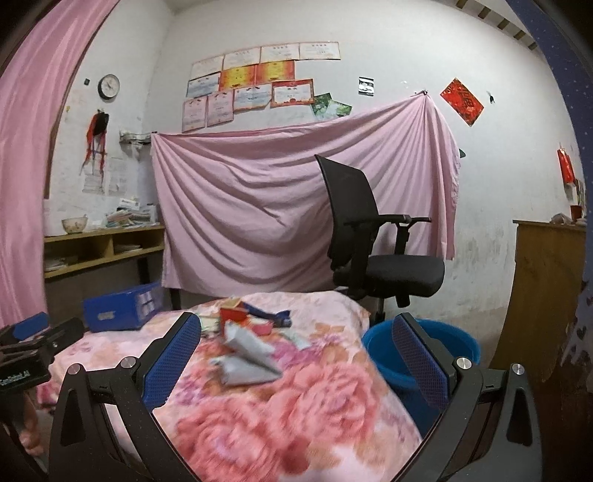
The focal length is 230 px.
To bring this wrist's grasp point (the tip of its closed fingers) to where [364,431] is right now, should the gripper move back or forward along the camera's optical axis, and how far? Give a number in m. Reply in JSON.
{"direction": "forward", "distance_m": 0.036}

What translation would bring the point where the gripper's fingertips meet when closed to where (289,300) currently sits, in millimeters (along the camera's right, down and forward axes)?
(-11, 89, 400)

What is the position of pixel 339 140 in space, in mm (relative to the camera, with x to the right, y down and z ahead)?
(263, -622, 1201)

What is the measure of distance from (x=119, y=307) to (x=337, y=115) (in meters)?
1.421

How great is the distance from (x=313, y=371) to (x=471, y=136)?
1.787 m

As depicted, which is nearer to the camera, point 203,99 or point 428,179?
point 428,179

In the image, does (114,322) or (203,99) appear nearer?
(114,322)

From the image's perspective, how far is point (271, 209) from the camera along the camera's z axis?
4.174 feet

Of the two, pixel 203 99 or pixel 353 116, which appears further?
pixel 203 99

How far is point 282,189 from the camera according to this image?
4.107ft

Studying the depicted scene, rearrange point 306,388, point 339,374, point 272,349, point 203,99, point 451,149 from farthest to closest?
1. point 203,99
2. point 451,149
3. point 272,349
4. point 339,374
5. point 306,388

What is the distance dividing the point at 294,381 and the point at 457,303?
1554 millimetres

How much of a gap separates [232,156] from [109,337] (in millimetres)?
1194

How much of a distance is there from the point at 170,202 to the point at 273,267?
2.581 ft

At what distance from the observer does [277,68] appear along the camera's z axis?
1.212 m

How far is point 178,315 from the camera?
0.459 metres

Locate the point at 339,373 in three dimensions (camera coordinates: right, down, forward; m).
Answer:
(0.060, 0.166, 0.264)

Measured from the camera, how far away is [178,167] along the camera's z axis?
4.159 feet

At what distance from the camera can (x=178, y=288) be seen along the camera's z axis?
1.441 m

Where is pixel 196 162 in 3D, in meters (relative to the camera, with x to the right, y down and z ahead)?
(-0.613, -0.536, 1.267)

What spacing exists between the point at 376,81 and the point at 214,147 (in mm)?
1161

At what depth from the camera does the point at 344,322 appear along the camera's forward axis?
41.2 cm

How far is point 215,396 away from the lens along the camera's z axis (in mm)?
223

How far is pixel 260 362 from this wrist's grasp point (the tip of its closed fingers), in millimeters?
176

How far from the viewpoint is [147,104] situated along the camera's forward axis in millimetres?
1333

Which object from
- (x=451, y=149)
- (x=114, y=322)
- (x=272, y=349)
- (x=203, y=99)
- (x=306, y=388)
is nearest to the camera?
(x=306, y=388)

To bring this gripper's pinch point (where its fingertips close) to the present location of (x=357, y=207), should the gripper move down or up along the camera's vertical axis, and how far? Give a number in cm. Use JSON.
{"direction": "up", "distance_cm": 21.9}
